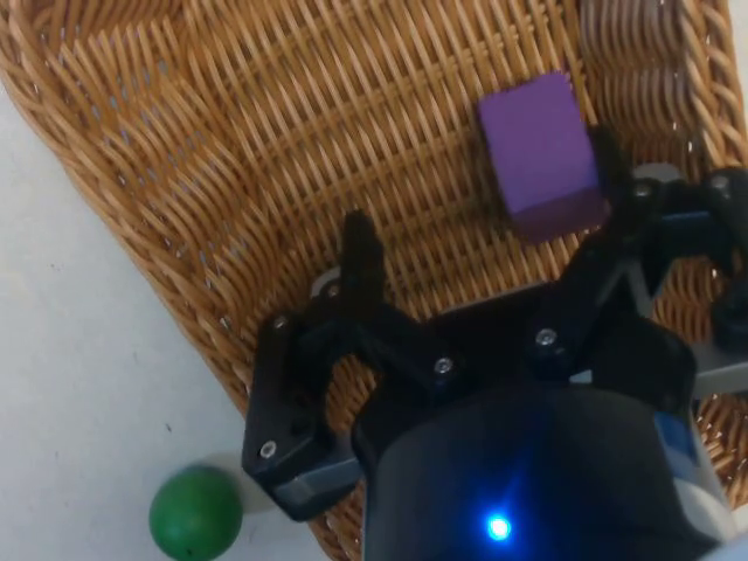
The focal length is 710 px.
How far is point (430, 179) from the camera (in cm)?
27.2
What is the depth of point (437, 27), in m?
0.245
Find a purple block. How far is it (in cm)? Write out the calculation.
Location: (541, 156)
Edge pixels: (520, 85), (566, 232)
Size in pixels = √((566 - 520)² + (232 - 85)²) = 154 px
Actual size ≈ 5.2 cm
Distance from the camera = focal length × actual size / size in pixels = 710 × 5.2 / 154 = 24.0 cm
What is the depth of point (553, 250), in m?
0.292
